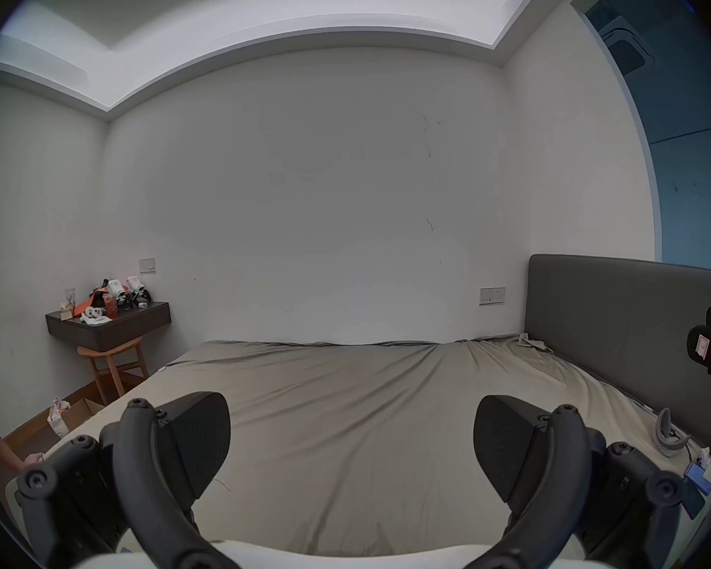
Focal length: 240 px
I want to know how far pixel 179,298 is from the camera.
(a) 0.38 m
(b) 0.69 m
(c) 0.21 m
(d) 1.28 m
-> d
Find the depth of pixel 277,261.
(a) 1.24 m
(b) 2.01 m
-> a
Say how far pixel 247,286 is from pixel 159,338.
(a) 0.86 m
(b) 0.58 m
-> a
In this picture, how far from the camera is pixel 472,212?
(a) 0.36 m
(b) 1.20 m
(c) 0.20 m
(d) 0.66 m
-> b
Checking: how far is pixel 247,286 from my camera right now?
(a) 1.26 m
(b) 2.73 m
-> a
Let me know the depth of pixel 521,385.
(a) 0.34 m
(b) 0.76 m
(c) 0.51 m
-> b
From the camera, how far is pixel 159,338?
(a) 1.32 m
(b) 0.54 m
(c) 0.85 m
-> a
Can you measure pixel 179,298 to pixel 472,212?
(a) 1.81 m
(b) 5.84 m
(c) 10.49 m
(d) 3.25 m
-> a
